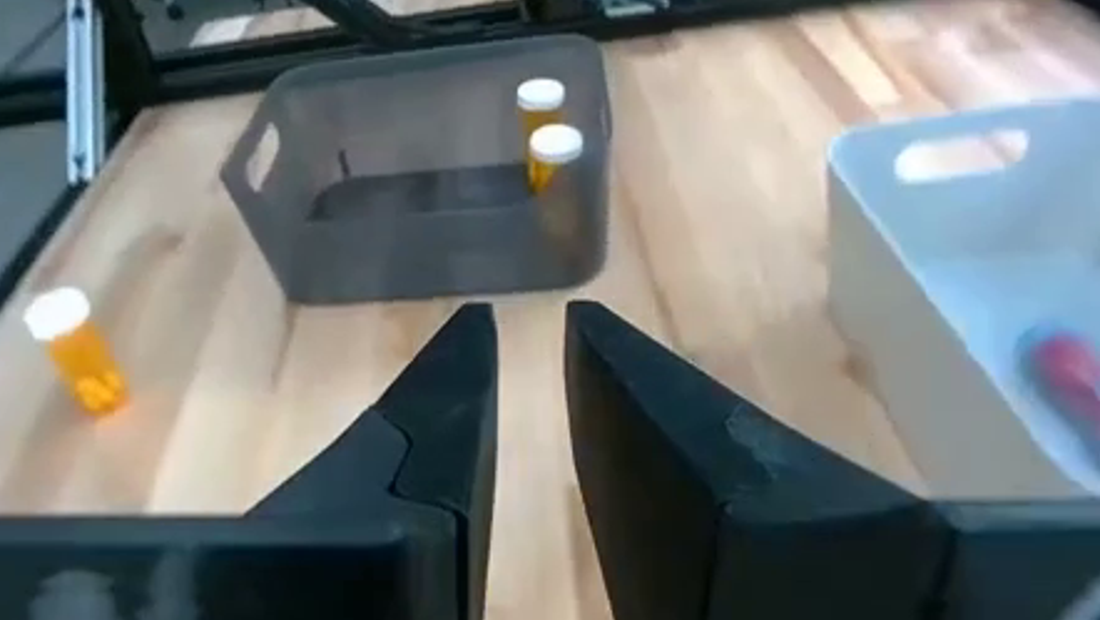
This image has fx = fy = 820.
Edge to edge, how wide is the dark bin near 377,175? 18.3 cm
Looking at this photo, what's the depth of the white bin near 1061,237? 36.4 cm
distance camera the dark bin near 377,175 52.7 cm
